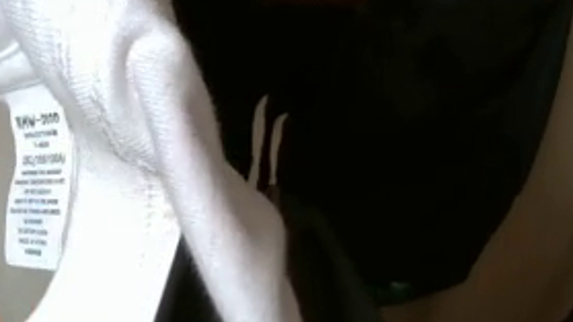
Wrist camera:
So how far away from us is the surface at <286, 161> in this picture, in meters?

approx. 0.590 m

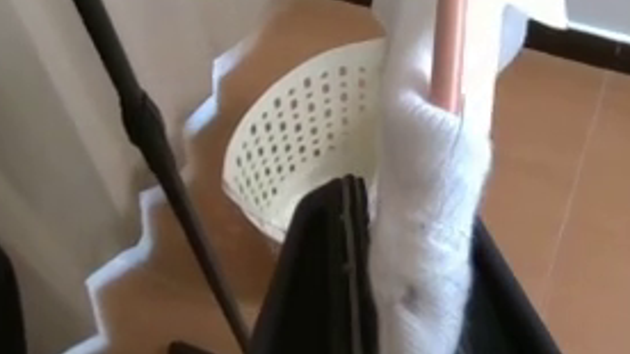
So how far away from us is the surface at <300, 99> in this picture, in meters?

approx. 1.365 m

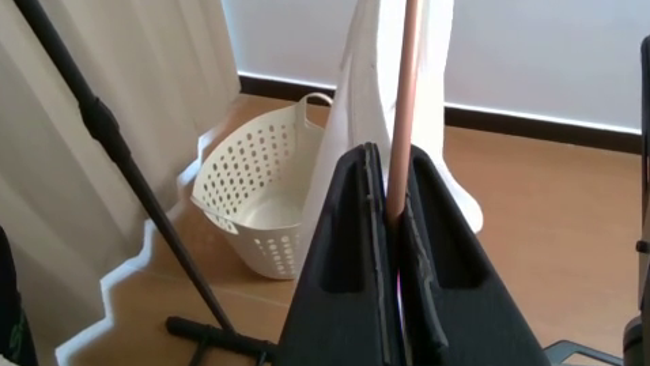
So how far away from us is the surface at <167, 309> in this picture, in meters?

approx. 1.277 m

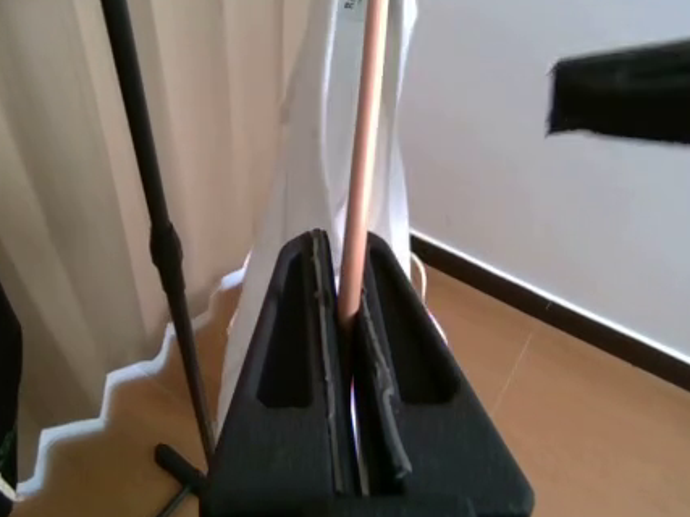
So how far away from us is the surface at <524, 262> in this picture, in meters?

approx. 1.532 m

